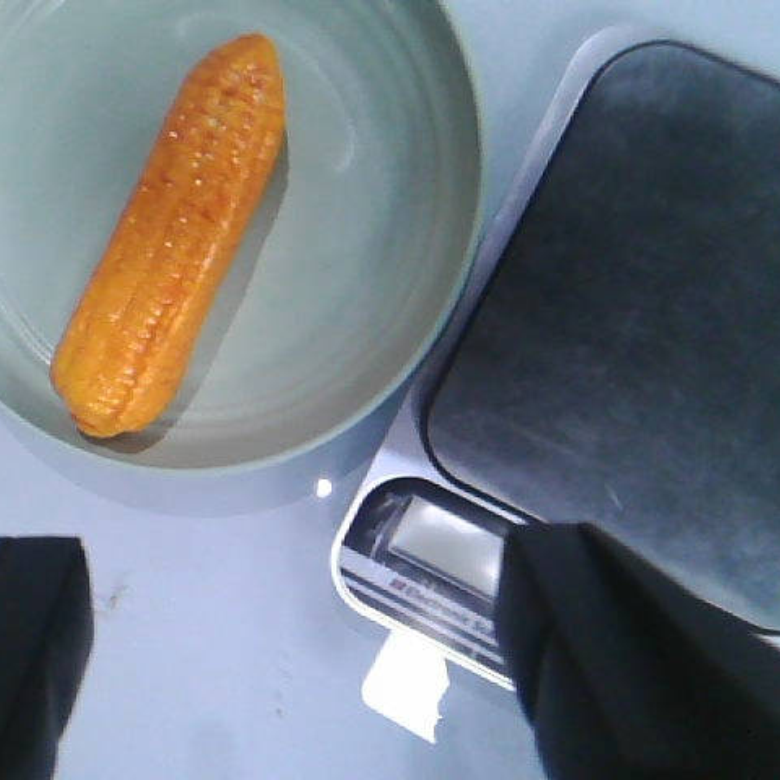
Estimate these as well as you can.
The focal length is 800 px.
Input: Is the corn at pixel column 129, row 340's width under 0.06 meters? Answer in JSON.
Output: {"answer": true}
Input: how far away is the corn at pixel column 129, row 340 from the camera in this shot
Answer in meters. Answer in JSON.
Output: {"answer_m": 0.252}
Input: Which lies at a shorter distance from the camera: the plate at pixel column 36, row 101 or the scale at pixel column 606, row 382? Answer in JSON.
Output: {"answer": "scale"}
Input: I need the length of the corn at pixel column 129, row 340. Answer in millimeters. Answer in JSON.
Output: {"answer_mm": 138}
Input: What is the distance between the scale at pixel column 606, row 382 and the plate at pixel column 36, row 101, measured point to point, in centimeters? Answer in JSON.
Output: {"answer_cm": 21.2}
